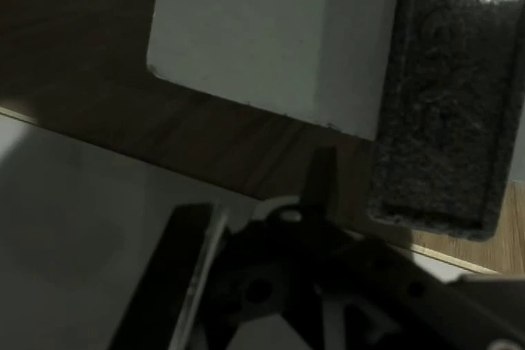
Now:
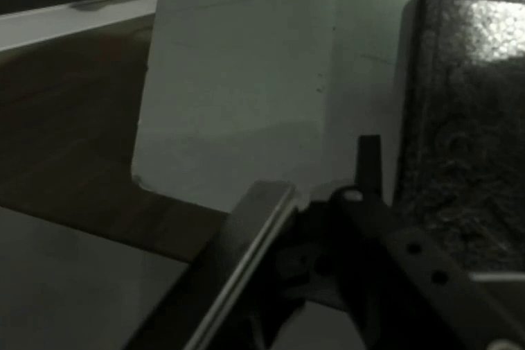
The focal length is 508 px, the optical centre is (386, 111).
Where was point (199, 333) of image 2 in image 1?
on the gripper
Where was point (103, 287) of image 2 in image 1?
[114, 192]
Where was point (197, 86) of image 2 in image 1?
out of view
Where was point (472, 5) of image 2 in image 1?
out of view
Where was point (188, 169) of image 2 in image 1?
[198, 59]
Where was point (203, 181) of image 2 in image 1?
[212, 70]
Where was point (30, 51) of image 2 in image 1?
out of view
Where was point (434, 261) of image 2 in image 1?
on the gripper
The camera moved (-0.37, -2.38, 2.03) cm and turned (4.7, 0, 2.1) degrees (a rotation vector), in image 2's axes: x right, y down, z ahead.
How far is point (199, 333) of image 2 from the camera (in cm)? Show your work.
Same point in image 1: it moves with the camera, so can't triangulate
Estimated depth ≈ 8.0 cm
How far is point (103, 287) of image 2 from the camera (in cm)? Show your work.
Same point in image 1: (114, 192)
Lens distortion: small
Without the rotation = (114, 192) rotated by (-4.7, 0, -2.1) degrees = (113, 246)
Shift in y = 246 - 287 = -41 px
Pixels from centre = 246 - 111 = 135 px
Depth = (focal length * move down - pixels from centre * move ahead) / shift = (508 * (-2.38) - 135 * 2.03) / (-41) = (-1209.04 - 274.05) / (-41) = -1483.09 / (-41) = 36.2 cm
